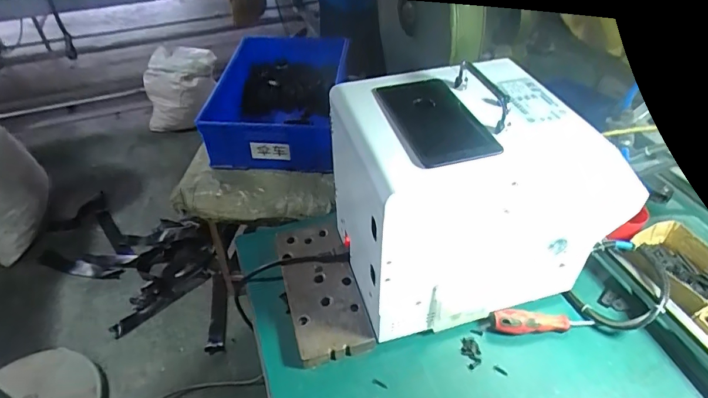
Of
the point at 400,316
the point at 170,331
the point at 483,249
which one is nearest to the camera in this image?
the point at 483,249

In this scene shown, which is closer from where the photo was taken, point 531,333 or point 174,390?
point 531,333

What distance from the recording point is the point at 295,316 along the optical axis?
64.9cm

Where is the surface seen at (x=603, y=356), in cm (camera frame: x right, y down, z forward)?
(33.4, 21.1, 60.6)

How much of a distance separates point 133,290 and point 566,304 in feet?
5.481

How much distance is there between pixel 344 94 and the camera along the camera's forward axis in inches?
22.11

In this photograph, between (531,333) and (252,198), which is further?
(252,198)

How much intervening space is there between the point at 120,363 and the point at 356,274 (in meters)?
1.315

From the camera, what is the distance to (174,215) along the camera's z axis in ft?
6.676

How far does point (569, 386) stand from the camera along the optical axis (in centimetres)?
57.6

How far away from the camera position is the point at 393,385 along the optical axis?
58.6 cm

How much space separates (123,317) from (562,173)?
1711mm

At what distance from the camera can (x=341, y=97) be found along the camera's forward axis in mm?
574

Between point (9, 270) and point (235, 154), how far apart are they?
1.484 metres

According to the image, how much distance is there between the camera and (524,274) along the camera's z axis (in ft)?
1.946

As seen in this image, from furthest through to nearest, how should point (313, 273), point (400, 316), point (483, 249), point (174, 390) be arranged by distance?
point (174, 390)
point (313, 273)
point (400, 316)
point (483, 249)

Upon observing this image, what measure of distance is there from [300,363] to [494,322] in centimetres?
27.7

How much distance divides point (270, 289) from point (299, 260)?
63 mm

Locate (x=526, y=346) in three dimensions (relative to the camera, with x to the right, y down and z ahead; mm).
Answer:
(235, 201, 616)

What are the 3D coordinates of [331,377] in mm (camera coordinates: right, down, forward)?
(-29, 238, 601)

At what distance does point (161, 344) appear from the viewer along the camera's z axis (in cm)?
160.0

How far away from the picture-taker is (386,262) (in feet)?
1.611

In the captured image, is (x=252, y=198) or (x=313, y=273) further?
(x=252, y=198)
